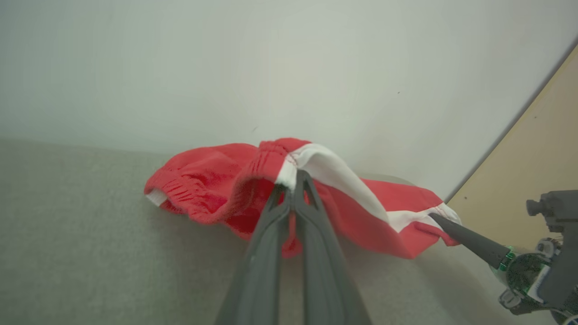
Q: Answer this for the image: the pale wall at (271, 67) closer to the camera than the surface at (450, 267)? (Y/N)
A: N.
